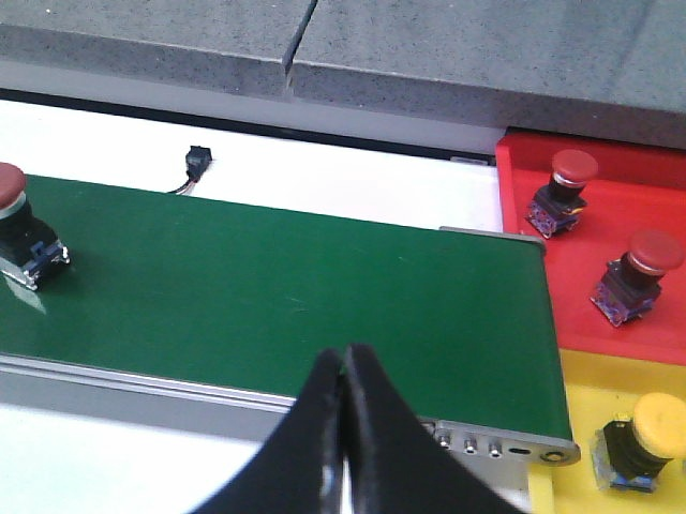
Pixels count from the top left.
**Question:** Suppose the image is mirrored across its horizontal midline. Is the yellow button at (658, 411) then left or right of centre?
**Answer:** right

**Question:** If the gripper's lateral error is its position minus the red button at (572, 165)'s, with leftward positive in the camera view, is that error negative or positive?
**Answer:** positive

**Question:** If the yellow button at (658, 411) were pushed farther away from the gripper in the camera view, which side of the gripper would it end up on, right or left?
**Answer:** right

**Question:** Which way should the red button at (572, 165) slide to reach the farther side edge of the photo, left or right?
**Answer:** left

